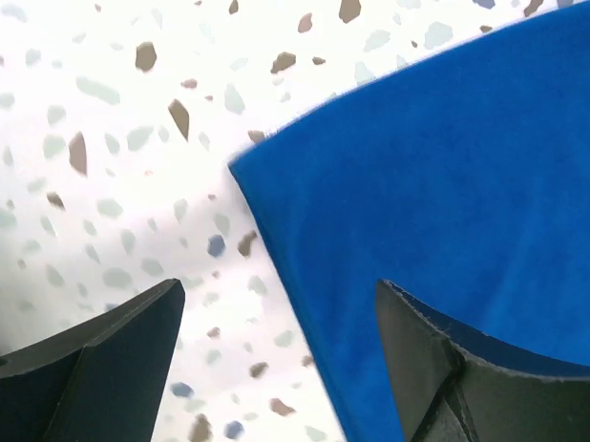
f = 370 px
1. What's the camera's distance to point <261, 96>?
25.3cm
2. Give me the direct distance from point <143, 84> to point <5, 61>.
9.0cm
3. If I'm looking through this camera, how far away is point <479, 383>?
6.5cm
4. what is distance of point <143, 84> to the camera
24.9cm
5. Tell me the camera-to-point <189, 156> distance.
25.6cm
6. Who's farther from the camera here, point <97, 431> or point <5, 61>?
point <5, 61>
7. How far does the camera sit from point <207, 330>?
27.3cm
